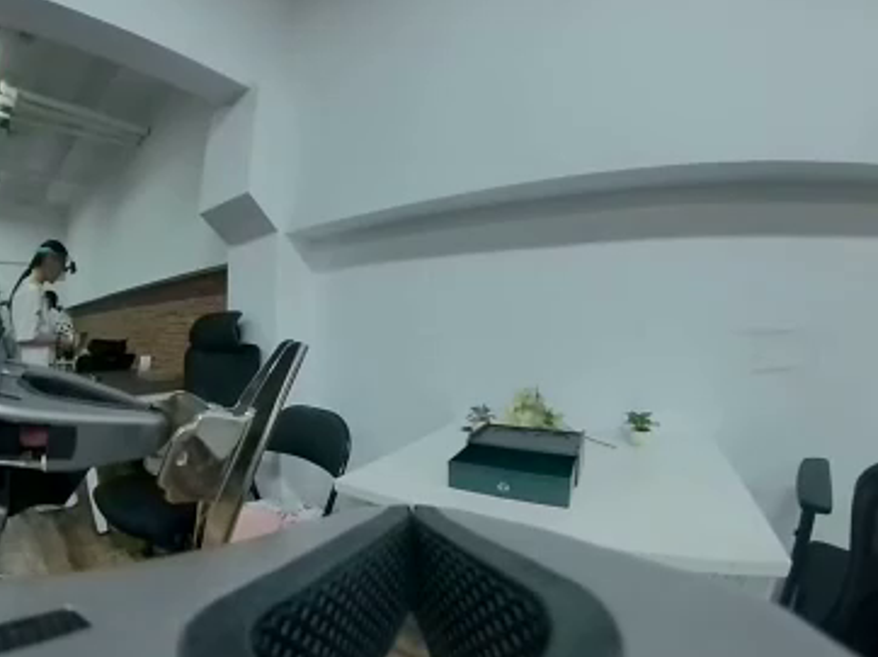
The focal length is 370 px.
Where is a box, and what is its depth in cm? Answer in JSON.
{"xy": [522, 478], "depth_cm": 61.2}
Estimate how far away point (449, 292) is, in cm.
124.1
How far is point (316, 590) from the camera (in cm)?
6.8
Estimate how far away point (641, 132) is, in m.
0.781
